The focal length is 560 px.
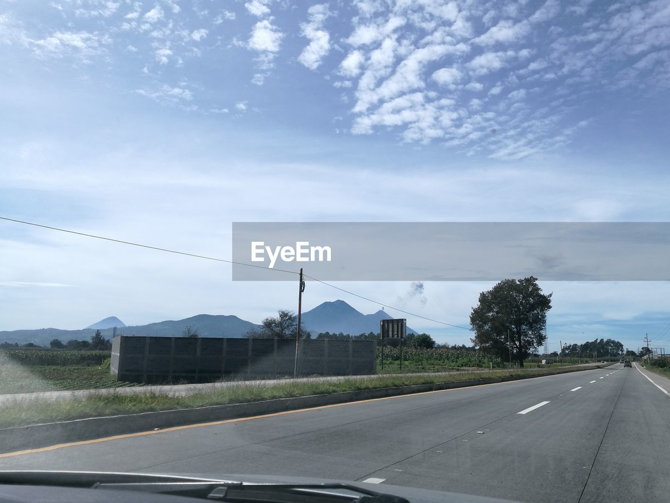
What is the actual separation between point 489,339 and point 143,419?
74.6m

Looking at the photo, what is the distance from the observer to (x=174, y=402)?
11717 mm

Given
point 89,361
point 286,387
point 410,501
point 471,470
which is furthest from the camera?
point 89,361

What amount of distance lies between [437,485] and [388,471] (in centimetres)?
86

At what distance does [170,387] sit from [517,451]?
18.3 meters

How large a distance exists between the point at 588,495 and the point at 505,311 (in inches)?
2996

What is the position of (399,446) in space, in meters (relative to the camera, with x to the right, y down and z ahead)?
(1.03, 3.10, 8.85)

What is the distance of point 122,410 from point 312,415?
4.25m

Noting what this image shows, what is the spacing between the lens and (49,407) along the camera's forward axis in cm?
997

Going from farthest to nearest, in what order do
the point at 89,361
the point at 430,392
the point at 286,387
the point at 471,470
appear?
the point at 89,361 > the point at 430,392 > the point at 286,387 > the point at 471,470

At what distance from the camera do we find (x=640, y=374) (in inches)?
2427

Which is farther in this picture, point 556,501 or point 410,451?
point 410,451

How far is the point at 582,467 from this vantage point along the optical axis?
779cm

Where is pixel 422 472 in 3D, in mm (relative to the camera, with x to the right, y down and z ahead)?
(1108, 2801, 7031)

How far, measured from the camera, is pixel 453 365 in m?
67.4

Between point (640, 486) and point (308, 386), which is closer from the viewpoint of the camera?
point (640, 486)

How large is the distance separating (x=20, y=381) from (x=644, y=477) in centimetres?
2960

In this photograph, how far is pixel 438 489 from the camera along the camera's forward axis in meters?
6.17

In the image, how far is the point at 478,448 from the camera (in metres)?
8.85

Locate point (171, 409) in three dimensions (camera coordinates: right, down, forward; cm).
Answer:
(-318, 308, 1086)

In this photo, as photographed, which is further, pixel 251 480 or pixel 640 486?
pixel 640 486

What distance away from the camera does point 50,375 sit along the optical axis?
37.8 meters

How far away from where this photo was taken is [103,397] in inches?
458
